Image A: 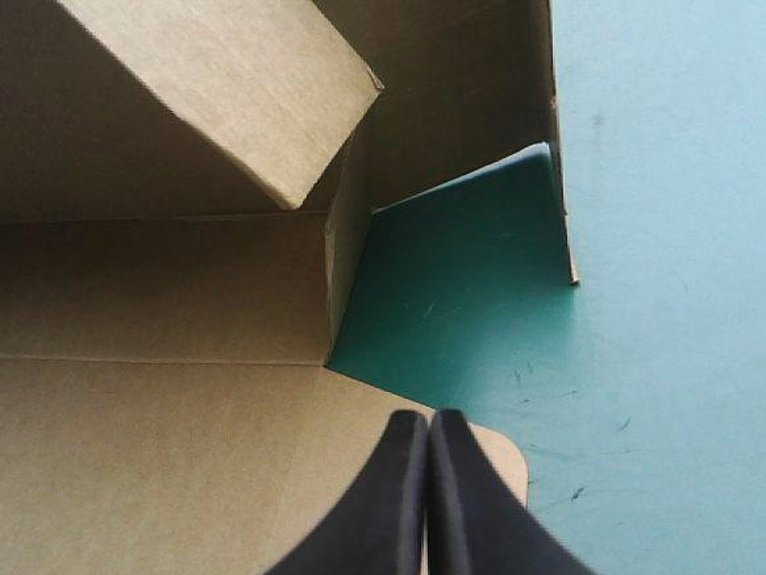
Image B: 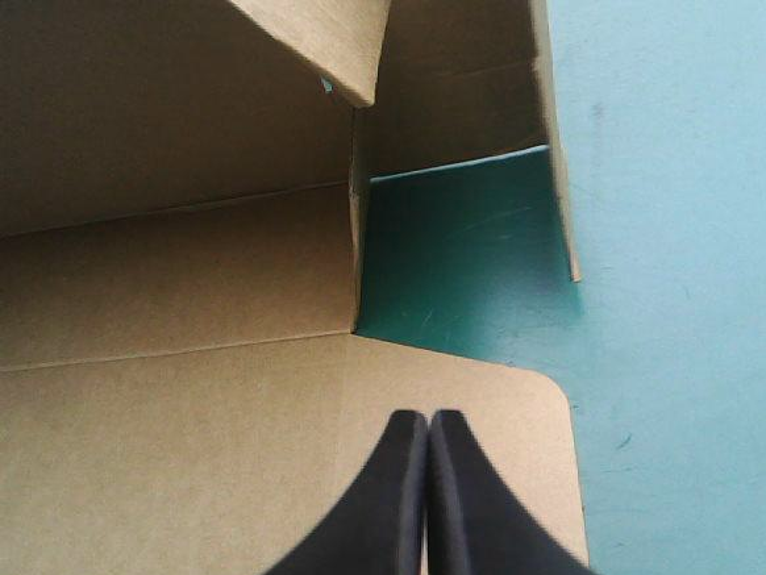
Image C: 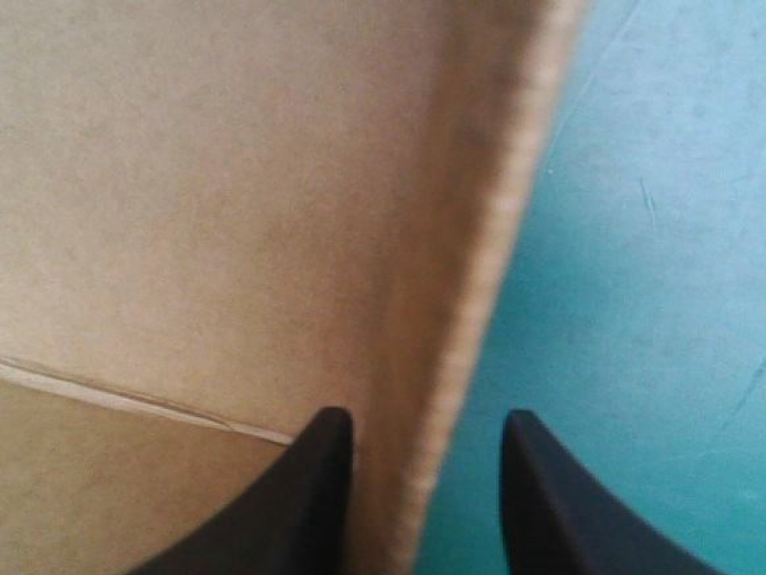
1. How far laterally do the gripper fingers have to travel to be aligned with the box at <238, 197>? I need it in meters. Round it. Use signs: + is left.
0.05
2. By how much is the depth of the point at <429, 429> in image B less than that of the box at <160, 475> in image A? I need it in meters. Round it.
0.18
